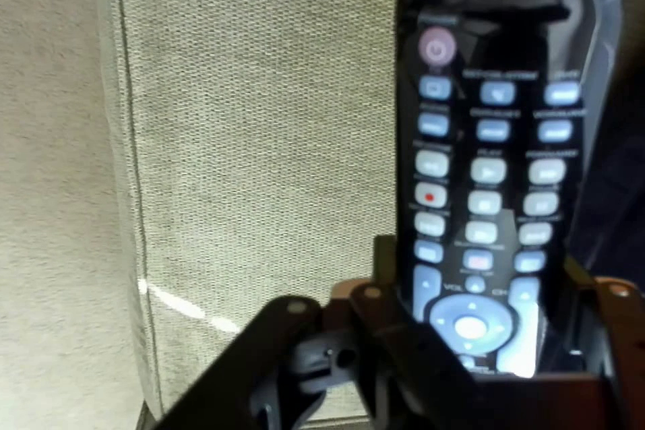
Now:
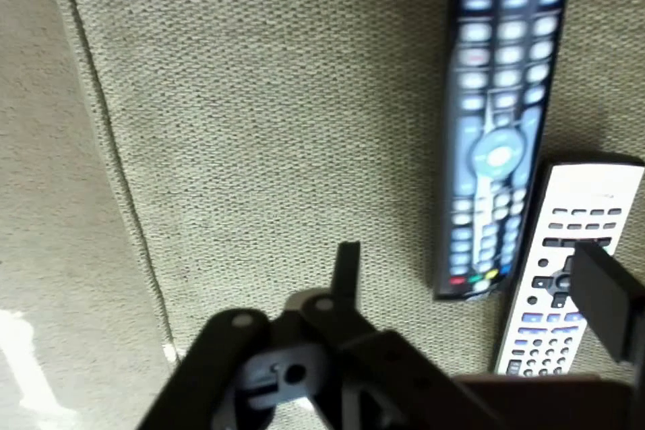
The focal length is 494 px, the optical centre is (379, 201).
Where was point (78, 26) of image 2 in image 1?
[122, 32]
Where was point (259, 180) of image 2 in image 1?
[240, 160]
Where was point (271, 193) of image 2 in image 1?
[248, 170]
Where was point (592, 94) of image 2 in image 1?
hidden
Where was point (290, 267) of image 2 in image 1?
[252, 226]
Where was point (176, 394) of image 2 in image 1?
on the gripper
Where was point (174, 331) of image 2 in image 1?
[150, 268]
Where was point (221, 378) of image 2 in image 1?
on the gripper
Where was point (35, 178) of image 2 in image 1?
out of view
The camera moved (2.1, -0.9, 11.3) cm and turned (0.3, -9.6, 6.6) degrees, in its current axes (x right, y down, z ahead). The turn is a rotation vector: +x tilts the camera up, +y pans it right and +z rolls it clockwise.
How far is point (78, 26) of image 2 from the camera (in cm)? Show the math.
Match in image 1: (122, 32)
Lens distortion: small
With the camera's turn undone = (122, 32) rotated by (-0.3, 9.6, -6.6) degrees = (204, 71)
Parallax in x = 204 - 78 = 126 px
Pixels from centre = 204 - 379 = -175 px
Depth = (focal length * move right - pixels from centre * move ahead) / parallax = (494 * 2.1 - (-175) * 11.3) / 126 = (1037.4 - (-1977.5)) / 126 = 3014.9 / 126 = 23.9 cm
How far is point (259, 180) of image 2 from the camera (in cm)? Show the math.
Match in image 1: (240, 160)
Lens distortion: small
With the camera's turn undone = (240, 160) rotated by (-0.3, 9.6, -6.6) degrees = (322, 175)
Parallax in x = 322 - 259 = 63 px
Pixels from centre = 322 - 379 = -57 px
Depth = (focal length * move right - pixels from centre * move ahead) / parallax = (494 * 2.1 - (-57) * 11.3) / 63 = (1037.4 - (-644.1)) / 63 = 1681.5 / 63 = 26.7 cm
